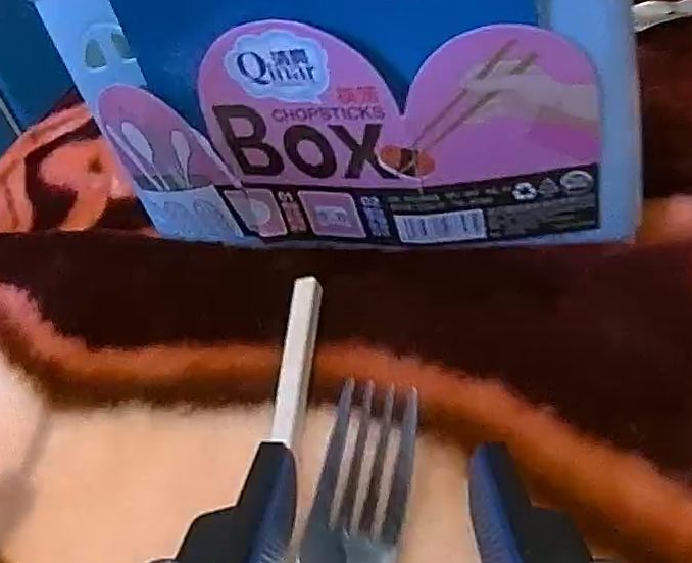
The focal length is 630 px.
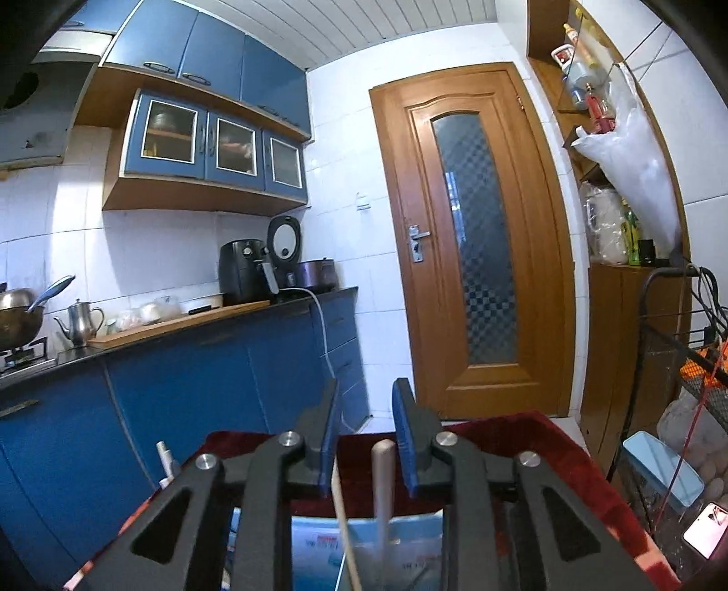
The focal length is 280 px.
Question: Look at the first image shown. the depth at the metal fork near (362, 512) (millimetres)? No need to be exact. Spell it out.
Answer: One hundred thirty-three millimetres.

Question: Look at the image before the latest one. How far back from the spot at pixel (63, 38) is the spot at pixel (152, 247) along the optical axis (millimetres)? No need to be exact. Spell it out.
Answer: Forty-six millimetres.

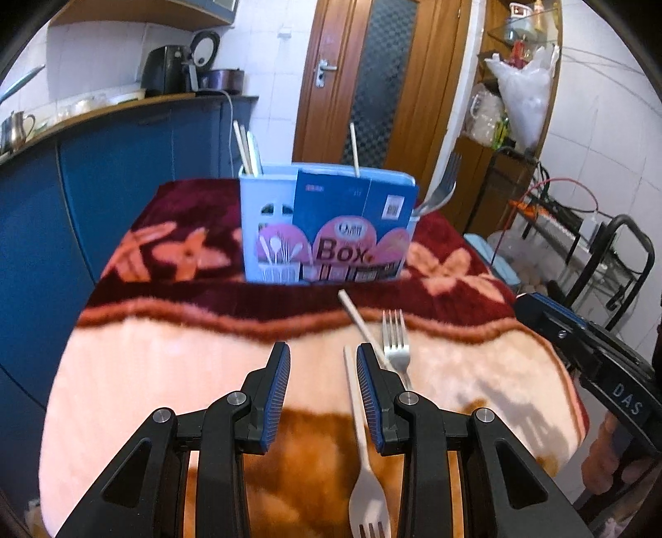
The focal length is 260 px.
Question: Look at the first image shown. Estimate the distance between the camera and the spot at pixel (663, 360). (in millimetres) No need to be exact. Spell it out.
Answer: One hundred thirty-eight millimetres.

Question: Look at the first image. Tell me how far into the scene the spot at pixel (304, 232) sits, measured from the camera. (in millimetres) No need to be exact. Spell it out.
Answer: Two hundred five millimetres.

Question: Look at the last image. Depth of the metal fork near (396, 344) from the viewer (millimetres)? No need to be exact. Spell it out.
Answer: Two hundred twenty-two millimetres.

